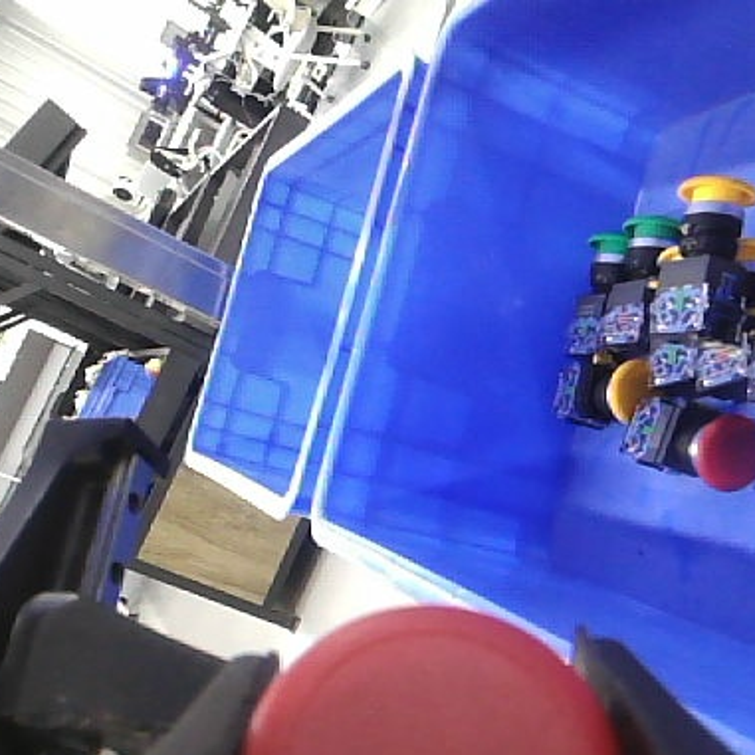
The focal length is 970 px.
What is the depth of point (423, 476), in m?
0.609
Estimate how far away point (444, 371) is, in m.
0.612
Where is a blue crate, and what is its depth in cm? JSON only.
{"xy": [276, 377], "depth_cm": 100.2}
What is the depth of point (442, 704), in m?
0.092
